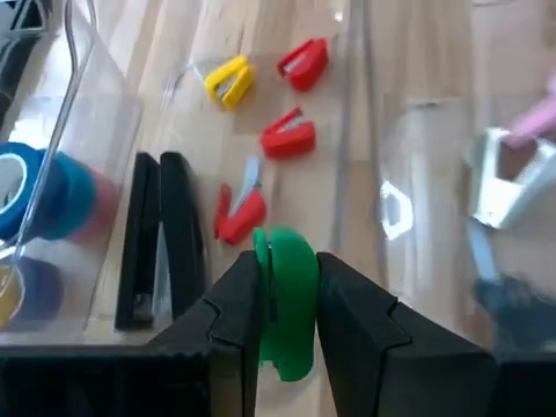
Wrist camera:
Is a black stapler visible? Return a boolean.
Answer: true
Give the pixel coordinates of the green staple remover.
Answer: x=284, y=289
